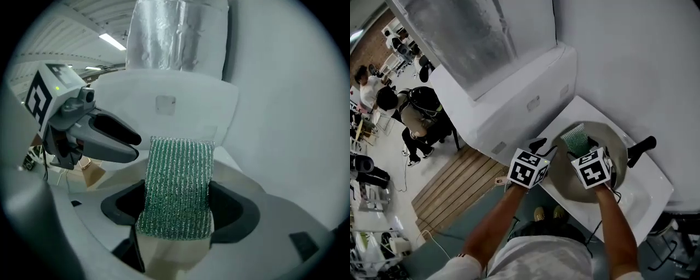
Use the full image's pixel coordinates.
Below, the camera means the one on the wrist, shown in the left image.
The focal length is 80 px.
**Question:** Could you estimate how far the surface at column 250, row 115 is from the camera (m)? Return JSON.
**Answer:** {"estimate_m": 0.189}

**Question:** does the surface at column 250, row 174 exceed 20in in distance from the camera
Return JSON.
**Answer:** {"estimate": false}

